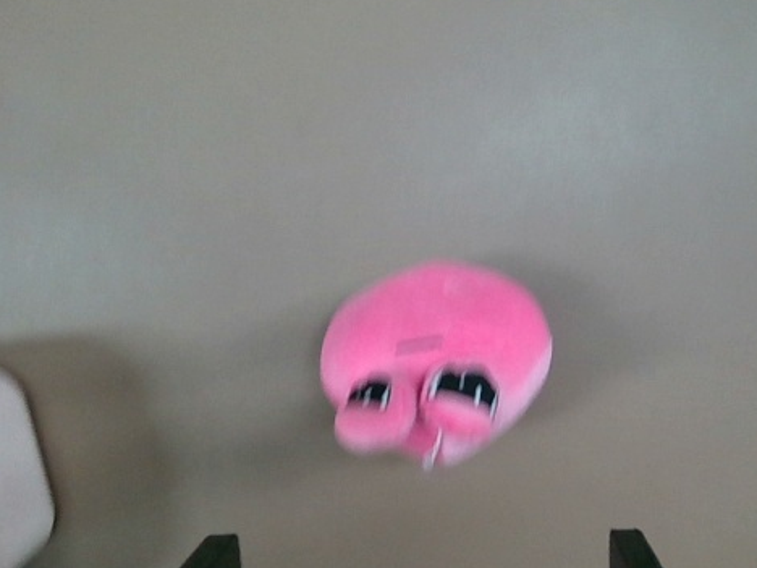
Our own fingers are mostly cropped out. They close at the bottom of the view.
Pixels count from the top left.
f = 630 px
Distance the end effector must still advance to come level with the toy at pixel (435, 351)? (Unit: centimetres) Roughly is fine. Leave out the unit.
29
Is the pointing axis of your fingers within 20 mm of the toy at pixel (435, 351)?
Yes.
